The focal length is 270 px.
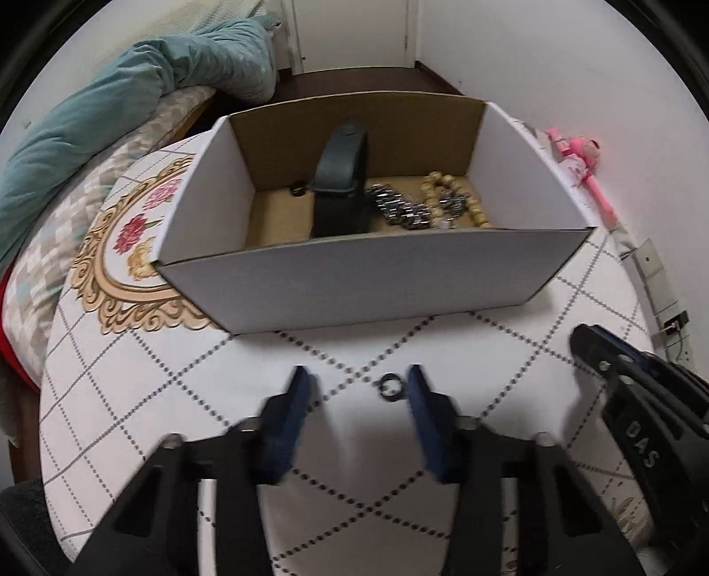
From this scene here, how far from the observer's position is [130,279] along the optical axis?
0.522ft

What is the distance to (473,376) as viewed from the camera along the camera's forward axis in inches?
4.90

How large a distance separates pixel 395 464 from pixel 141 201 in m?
0.317

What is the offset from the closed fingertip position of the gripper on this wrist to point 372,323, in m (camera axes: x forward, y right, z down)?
(0.009, 0.008, -0.023)

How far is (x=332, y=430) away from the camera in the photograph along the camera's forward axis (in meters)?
0.116

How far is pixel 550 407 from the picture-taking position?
113mm

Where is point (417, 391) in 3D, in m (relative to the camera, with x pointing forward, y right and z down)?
(0.098, 0.023, 0.035)

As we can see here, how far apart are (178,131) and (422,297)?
2.167 ft

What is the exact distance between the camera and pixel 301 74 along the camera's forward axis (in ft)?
4.849

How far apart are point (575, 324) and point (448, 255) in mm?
121

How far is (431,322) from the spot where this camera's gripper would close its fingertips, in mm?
46

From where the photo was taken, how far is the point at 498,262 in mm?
97

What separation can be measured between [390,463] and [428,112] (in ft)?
0.659

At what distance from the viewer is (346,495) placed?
10.2 cm

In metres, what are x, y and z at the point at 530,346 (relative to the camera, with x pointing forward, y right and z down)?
(0.129, 0.097, 0.025)

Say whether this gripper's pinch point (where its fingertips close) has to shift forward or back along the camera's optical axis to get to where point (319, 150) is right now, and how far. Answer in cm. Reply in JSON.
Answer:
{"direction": "forward", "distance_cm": 3.1}

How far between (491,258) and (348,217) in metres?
0.072

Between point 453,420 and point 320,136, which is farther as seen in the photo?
point 320,136

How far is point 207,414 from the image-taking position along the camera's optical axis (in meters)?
0.118

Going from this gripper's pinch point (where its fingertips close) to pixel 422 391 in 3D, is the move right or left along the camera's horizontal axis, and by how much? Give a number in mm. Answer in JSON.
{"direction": "right", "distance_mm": 25}

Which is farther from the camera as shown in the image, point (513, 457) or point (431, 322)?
point (431, 322)

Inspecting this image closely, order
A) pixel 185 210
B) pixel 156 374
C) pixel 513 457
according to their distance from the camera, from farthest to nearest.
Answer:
pixel 156 374, pixel 185 210, pixel 513 457

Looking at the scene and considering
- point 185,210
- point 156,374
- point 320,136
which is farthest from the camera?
point 320,136

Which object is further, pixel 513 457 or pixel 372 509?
pixel 372 509

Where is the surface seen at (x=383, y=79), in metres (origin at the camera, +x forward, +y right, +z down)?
(1.337, 0.178, -1.455)

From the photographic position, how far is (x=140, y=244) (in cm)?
17.5

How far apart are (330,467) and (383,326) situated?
0.075 meters
